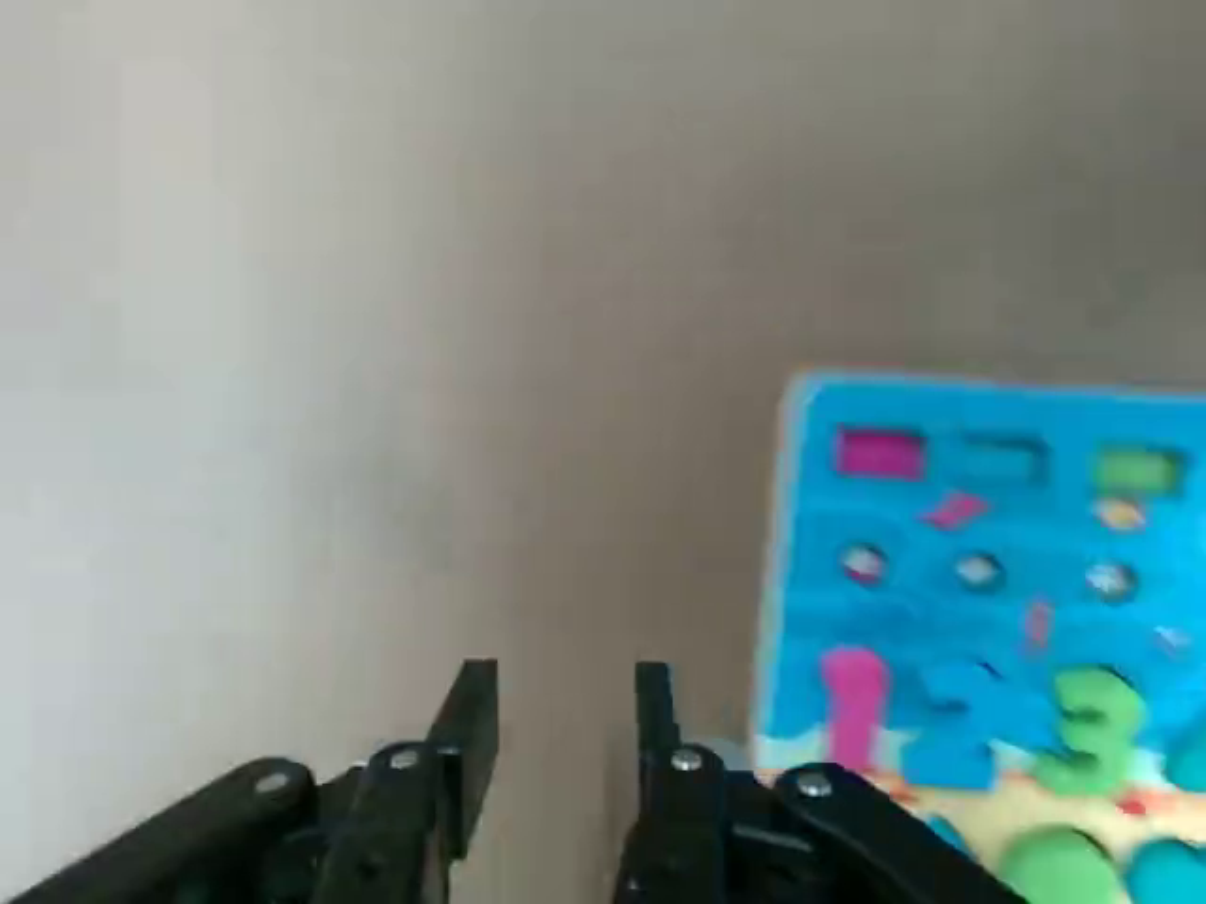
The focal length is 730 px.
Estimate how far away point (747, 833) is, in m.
0.10
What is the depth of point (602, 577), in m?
0.22
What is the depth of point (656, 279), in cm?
20.2
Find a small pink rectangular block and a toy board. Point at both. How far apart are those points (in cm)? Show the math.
Small pink rectangular block: at (869, 452), depth ~ 20.0 cm
Toy board: at (986, 597), depth ~ 20.5 cm
Gap in the image plane ~ 5.4 cm
Depth gap = 20.5 - 20.0 = 0.5 cm
Total distance = sqrt(gap in the image plane**2 + depth gap**2) = sqrt(5.4**2 + 0.5**2) = 5.4 cm
